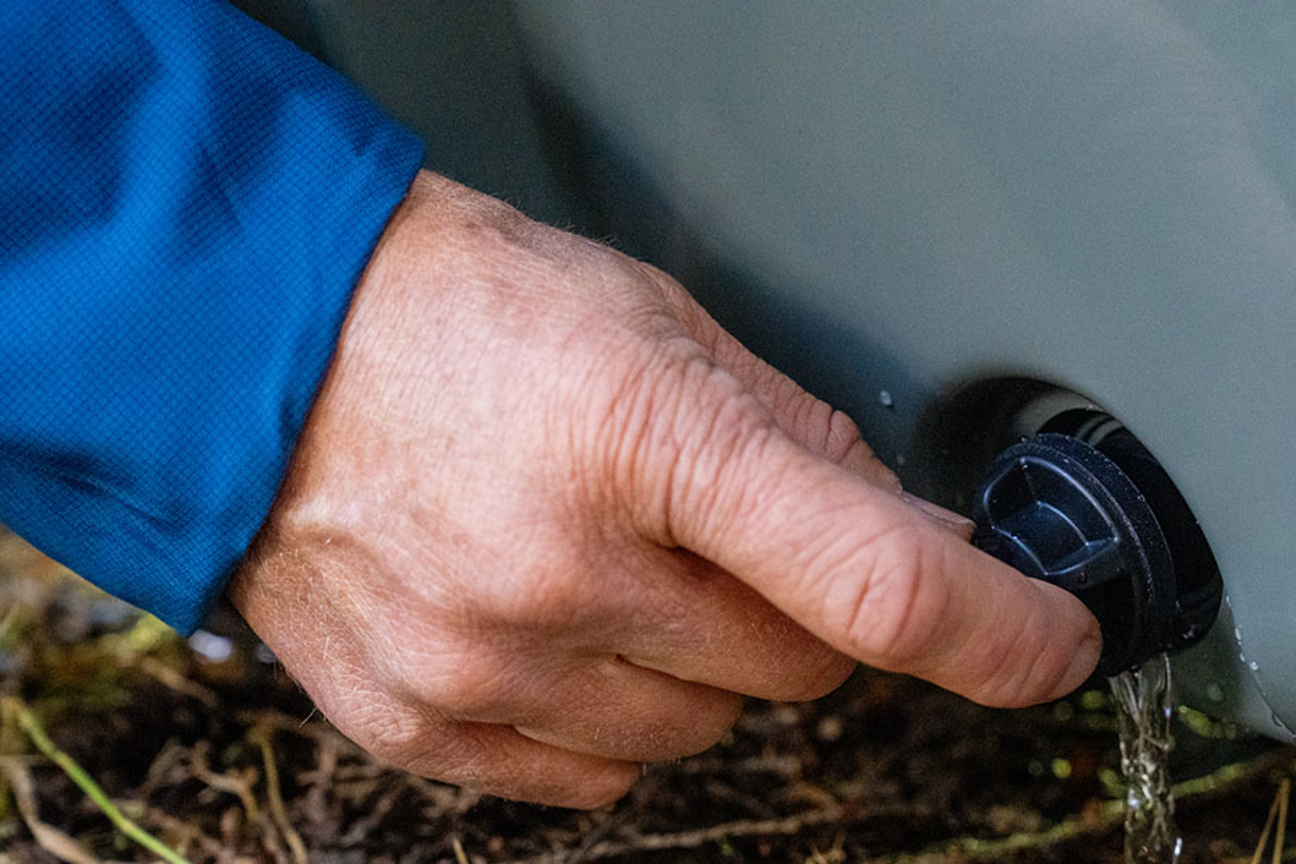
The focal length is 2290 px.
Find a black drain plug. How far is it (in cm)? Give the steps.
Location: (1104, 535)
Edge pixels: (1013, 444), (1198, 637)
Size in pixels = sqrt((1198 - 1013)**2 + (637 - 444)**2) = 267 px
Physical size ~ 3.6 cm
Depth = focal length * physical size / size in pixels = 2290 * 3.6 / 267 = 30.9 cm
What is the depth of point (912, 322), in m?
0.313
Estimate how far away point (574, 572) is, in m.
0.294
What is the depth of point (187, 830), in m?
0.419
